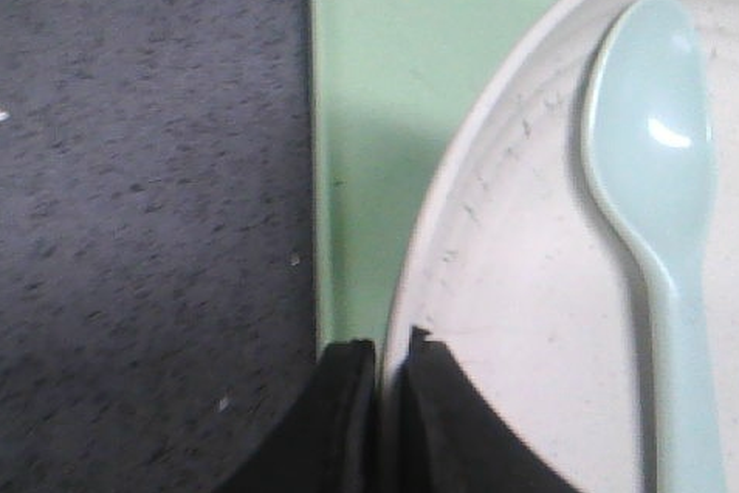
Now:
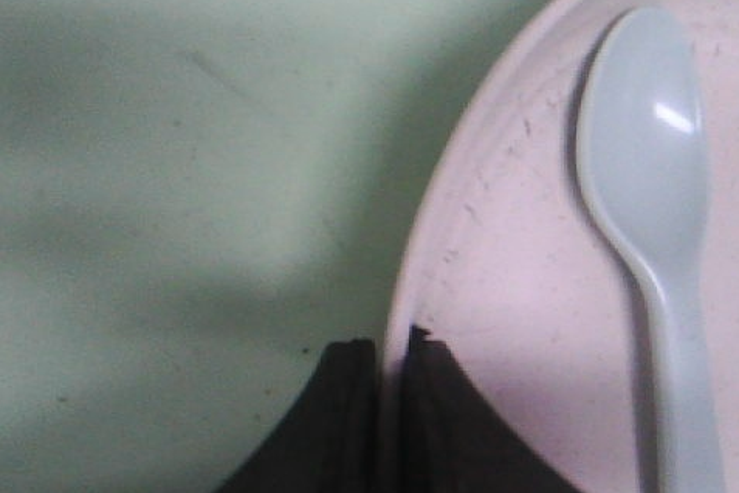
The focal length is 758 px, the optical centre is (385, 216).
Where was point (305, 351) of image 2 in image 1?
hidden
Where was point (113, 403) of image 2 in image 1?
[402, 188]
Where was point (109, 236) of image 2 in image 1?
[394, 133]
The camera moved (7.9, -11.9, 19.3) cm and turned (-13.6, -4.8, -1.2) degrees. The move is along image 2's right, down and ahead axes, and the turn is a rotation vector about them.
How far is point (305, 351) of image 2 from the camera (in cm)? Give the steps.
In image 1: hidden, so can't triangulate
Depth by eye ≈ 13.9 cm
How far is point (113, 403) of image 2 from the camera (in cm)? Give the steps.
In image 1: (402, 188)
Lens distortion: small
With the camera's turn undone = (402, 188) rotated by (13.6, 4.8, 1.2) degrees = (471, 3)
Parallax in y = 3 - 403 = -400 px
Pixels from centre = 3 - 216 = -213 px
Depth = (focal length · move down - pixels from centre · move ahead) / parallax = (758 · (-11.9) - (-213) · 19.3) / (-400) = (-9020.2 - (-4110.9)) / (-400) = -4909.3 / (-400) = 12.3 cm
